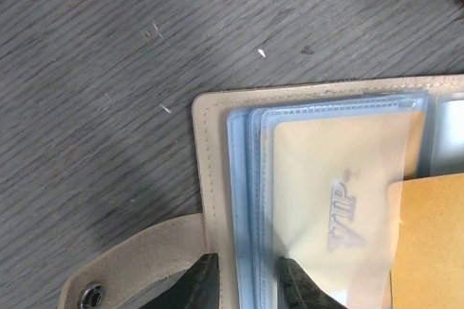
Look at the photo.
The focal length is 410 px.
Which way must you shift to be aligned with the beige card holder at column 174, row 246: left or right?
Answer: Left, judging by the image.
